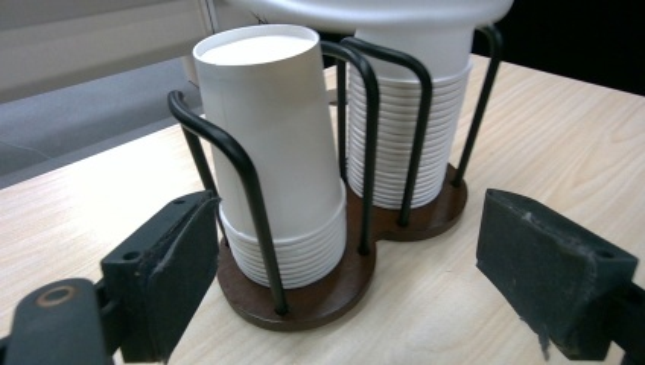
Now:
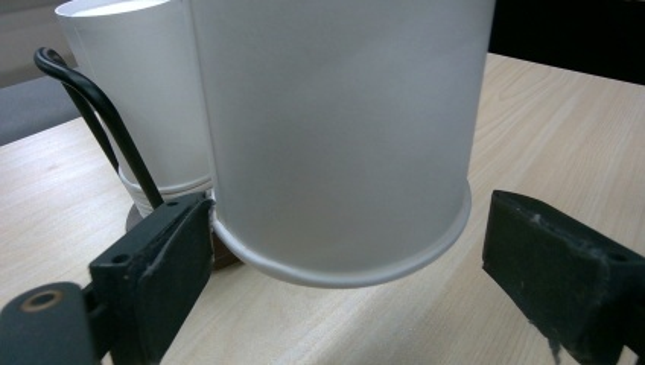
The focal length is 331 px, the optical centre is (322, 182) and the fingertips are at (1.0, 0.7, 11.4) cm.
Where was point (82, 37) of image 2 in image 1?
[224, 86]
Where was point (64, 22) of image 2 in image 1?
[205, 69]
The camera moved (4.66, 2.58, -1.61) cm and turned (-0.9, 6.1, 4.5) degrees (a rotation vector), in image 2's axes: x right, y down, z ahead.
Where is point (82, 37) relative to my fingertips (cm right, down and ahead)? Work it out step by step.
Same point in image 1: (224, 86)
Lens distortion: small
Corrected for the turn = (224, 86) rotated by (0.9, -6.1, -4.5) degrees = (176, 86)
Parallax in x = 176 - 82 = 94 px
Pixels from centre = 176 - 322 = -146 px
Depth = (focal length × move right - pixels from centre × move ahead) / parallax = (331 × 4.66 - (-146) × (-1.61)) / 94 = (1542.46 - 235.06) / 94 = 1307.4 / 94 = 13.9 cm
Right of the camera = (x - centre x) × depth / focal length = (82 - 322) × 13.9 / 331 = -10.1 cm
Down from the camera = (y - centre y) × depth / focal length = (37 - 182) × 13.9 / 331 = -6.1 cm
From the fingertips = (right, down, depth) - fingertips = (-10.1, -6.1, 13.9) - (1.0, 0.7, 11.4) = (-11.1, -6.8, 2.5) cm
Would the fingertips close on that exact spot? no
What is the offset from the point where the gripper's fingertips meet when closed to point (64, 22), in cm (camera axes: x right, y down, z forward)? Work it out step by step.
Same point in image 1: (205, 69)
Lens distortion: small
Corrected for the turn = (205, 69) rotated by (0.9, -6.1, -4.5) degrees = (154, 69)
Parallax in x = 154 - 64 = 90 px
Pixels from centre = 154 - 322 = -168 px
Depth = (focal length × move right - pixels from centre × move ahead) / parallax = (331 × 4.66 - (-168) × (-1.61)) / 90 = (1542.46 - 270.48) / 90 = 1271.98 / 90 = 14.1 cm
Right of the camera = (x - centre x) × depth / focal length = (64 - 322) × 14.1 / 331 = -11.0 cm
Down from the camera = (y - centre y) × depth / focal length = (22 - 182) × 14.1 / 331 = -6.8 cm
From the fingertips = (right, down, depth) - fingertips = (-11.0, -6.8, 14.1) - (1.0, 0.7, 11.4) = (-12.0, -7.5, 2.7) cm
Would the fingertips close on that exact spot? no
